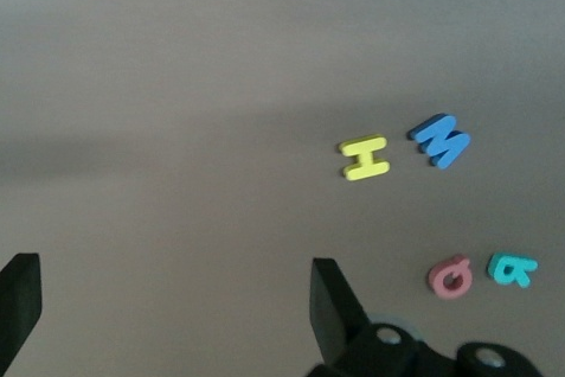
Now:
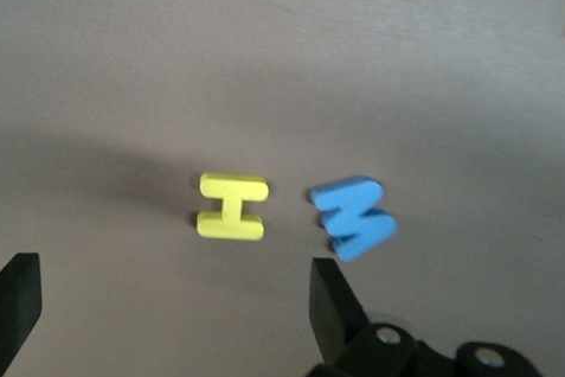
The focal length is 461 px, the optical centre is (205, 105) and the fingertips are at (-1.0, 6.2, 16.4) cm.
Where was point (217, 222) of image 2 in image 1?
[358, 169]
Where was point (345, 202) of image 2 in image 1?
[434, 133]
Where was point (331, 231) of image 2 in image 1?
[429, 153]
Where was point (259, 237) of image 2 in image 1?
[387, 170]
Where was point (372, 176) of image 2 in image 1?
[446, 111]
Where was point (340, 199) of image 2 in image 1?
[430, 132]
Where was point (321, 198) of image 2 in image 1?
[418, 135]
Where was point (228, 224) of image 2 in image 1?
[365, 169]
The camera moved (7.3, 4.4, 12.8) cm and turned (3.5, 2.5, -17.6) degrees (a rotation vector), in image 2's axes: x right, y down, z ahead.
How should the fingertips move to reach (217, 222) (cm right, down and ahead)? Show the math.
Match in image 1: (358, 169)
Lens distortion: small
Without the rotation = (358, 169) rotated by (-3.5, -2.5, 17.6) degrees = (307, 237)
Parallax in x = 307 - 217 = 90 px
Pixels from centre = 307 - 205 = 102 px
Depth = (focal length × move right - pixels from centre × move ahead) / parallax = (461 × 7.3 - 102 × 12.8) / 90 = (3365.3 - 1305.6) / 90 = 2059.7 / 90 = 22.9 cm
Right of the camera = (x - centre x) × depth / focal length = (217 - 205) × 22.9 / 461 = 0.6 cm
Down from the camera = (y - centre y) × depth / focal length = (222 - 105) × 22.9 / 461 = 5.8 cm
From the fingertips = (right, down, depth) - fingertips = (0.6, 5.8, 22.9) - (-1.0, 6.2, 16.4) = (1.6, -0.4, 6.5) cm
Between the fingers? no
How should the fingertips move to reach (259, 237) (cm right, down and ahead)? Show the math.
Match in image 1: (387, 170)
Lens distortion: small
Without the rotation = (387, 170) rotated by (-3.5, -2.5, 17.6) degrees = (335, 247)
Parallax in x = 335 - 259 = 76 px
Pixels from centre = 335 - 205 = 130 px
Depth = (focal length × move right - pixels from centre × move ahead) / parallax = (461 × 7.3 - 130 × 12.8) / 76 = (3365.3 - 1664) / 76 = 1701.3 / 76 = 22.4 cm
Right of the camera = (x - centre x) × depth / focal length = (259 - 205) × 22.4 / 461 = 2.6 cm
Down from the camera = (y - centre y) × depth / focal length = (237 - 105) × 22.4 / 461 = 6.4 cm
From the fingertips = (right, down, depth) - fingertips = (2.6, 6.4, 22.4) - (-1.0, 6.2, 16.4) = (3.6, 0.2, 6.0) cm
Between the fingers? no
